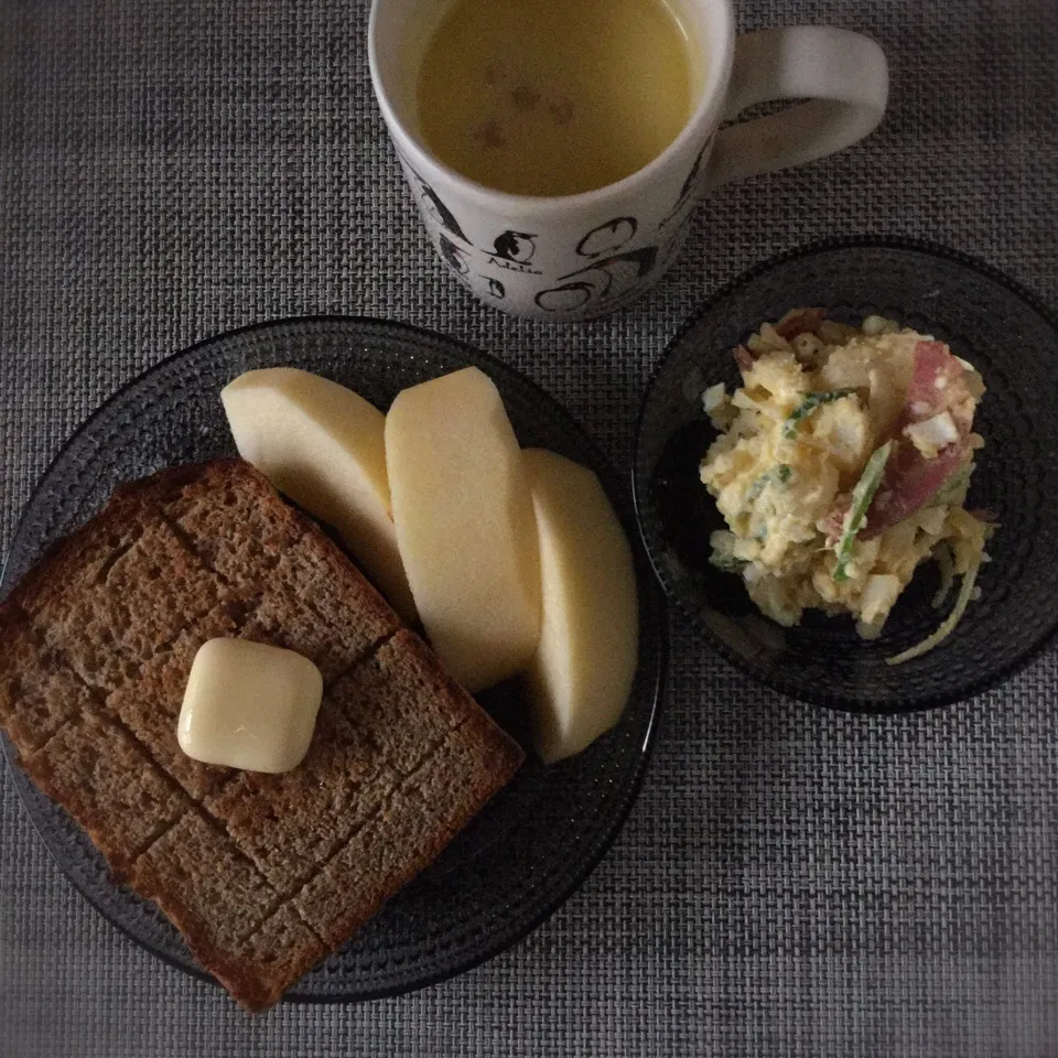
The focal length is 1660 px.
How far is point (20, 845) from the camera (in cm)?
47.6
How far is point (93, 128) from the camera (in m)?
0.494
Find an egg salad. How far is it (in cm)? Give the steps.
Location: (846, 471)
Endpoints: (823, 312), (893, 662)
Apparent span = √((893 − 823)² + (662 − 312)²) = 357 px
True span ≈ 8.7 cm
Depth = focal length × true span ÷ apparent span = 1660 × 8.7 ÷ 357 = 40.5 cm
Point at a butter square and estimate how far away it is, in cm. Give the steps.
Location: (249, 706)
Endpoints: (180, 712), (321, 700)
Apparent span = √((321 − 180)² + (712 − 700)²) = 142 px
True span ≈ 3.5 cm
Depth = focal length × true span ÷ apparent span = 1660 × 3.5 ÷ 142 = 40.9 cm
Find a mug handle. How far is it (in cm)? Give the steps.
Location: (798, 76)
Endpoints: (705, 182), (877, 45)
Apparent span = √((877 − 705)² + (182 − 45)²) = 220 px
True span ≈ 5.0 cm
Depth = focal length × true span ÷ apparent span = 1660 × 5.0 ÷ 220 = 37.7 cm
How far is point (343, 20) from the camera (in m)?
0.488
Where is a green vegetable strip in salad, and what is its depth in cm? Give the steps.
Location: (860, 507)
Endpoints: (834, 579), (886, 441)
Apparent span = √((886 − 834)² + (579 − 441)²) = 147 px
True span ≈ 3.5 cm
Depth = focal length × true span ÷ apparent span = 1660 × 3.5 ÷ 147 = 39.5 cm
